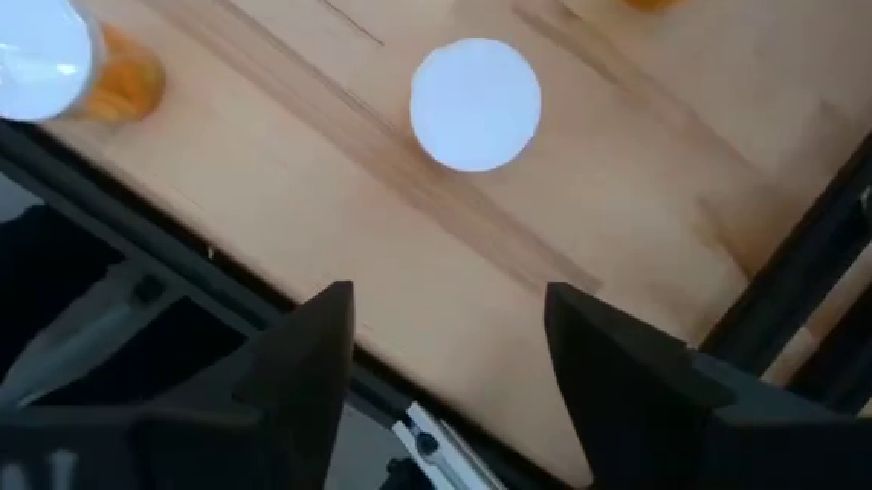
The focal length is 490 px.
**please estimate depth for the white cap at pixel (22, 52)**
I'd estimate 153 millimetres.

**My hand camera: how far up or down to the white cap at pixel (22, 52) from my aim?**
You need 50 millimetres up.

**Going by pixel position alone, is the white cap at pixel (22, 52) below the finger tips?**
No.

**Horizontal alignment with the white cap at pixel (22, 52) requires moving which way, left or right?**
Hmm, left.

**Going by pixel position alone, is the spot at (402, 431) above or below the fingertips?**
In the 2D image, the spot at (402, 431) is below the fingertips.

